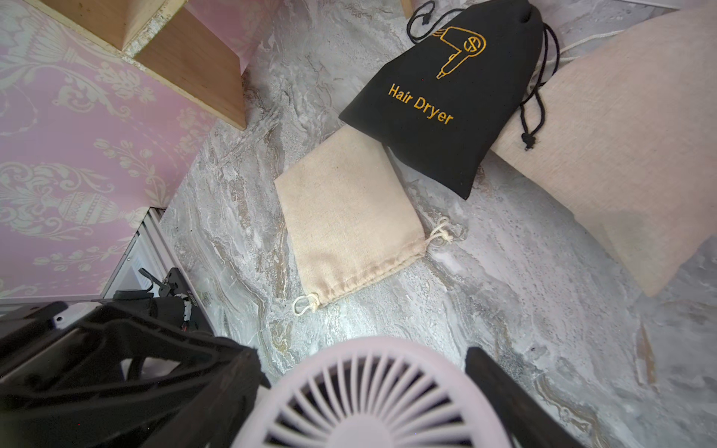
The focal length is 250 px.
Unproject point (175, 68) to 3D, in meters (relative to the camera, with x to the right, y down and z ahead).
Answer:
(-0.315, -0.243, 0.431)

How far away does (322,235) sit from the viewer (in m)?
0.413

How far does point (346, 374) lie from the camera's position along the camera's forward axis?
2.80 inches

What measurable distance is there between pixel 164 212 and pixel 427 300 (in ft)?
2.318

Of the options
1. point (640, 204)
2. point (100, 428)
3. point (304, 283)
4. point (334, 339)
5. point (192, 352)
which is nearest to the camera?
point (100, 428)

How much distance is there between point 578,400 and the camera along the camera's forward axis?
24.6 cm

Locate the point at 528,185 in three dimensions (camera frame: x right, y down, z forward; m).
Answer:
(0.201, -0.038, 0.297)

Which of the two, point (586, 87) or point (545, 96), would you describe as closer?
point (586, 87)

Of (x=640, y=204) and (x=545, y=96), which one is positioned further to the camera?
(x=545, y=96)

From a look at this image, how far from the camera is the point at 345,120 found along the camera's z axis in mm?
365

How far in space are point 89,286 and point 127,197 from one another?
26.9 cm

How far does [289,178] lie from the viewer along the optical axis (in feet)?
1.508

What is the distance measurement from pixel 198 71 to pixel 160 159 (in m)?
0.271

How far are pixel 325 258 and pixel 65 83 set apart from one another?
1.855 feet

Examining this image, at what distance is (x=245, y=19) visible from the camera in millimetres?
593

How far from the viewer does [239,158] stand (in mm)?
542

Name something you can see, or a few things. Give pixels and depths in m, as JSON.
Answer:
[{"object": "small beige bag", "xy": [349, 221], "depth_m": 0.395}, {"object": "larger beige bag", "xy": [621, 155], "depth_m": 0.213}]

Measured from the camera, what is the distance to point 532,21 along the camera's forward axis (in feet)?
0.909
